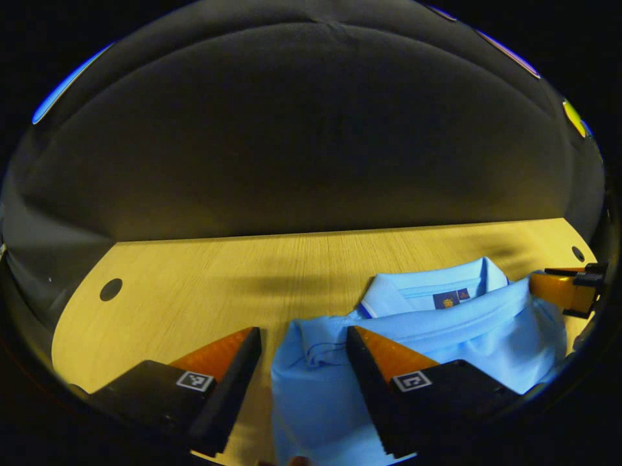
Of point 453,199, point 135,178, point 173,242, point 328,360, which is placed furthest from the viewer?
point 173,242

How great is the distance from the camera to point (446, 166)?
17.2 cm

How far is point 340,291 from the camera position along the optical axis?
190mm

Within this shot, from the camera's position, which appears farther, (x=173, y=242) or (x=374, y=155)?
(x=173, y=242)

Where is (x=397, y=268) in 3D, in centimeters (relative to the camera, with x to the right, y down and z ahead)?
(9.3, 4.3, 20.5)

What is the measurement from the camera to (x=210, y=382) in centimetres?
5.8

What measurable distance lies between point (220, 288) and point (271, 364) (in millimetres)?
107

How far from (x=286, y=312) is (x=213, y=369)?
104 millimetres

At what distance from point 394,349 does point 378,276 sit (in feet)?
0.321

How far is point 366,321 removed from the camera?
0.497 feet

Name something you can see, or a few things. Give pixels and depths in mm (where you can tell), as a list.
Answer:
- small dark badge (448, 299): 160 mm
- pale yellow wood-grain tabletop (203, 285): 203 mm
- light blue short-sleeved polo shirt (475, 336)

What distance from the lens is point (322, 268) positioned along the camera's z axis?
21.6 centimetres

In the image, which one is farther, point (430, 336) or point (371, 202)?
point (371, 202)

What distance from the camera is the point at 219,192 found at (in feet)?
0.659

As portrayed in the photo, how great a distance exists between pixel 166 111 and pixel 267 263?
0.210 metres

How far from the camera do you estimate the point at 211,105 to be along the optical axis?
123 millimetres

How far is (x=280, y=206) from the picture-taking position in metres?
0.223

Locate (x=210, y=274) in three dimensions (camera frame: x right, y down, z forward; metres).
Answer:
(-0.119, 0.055, 0.219)
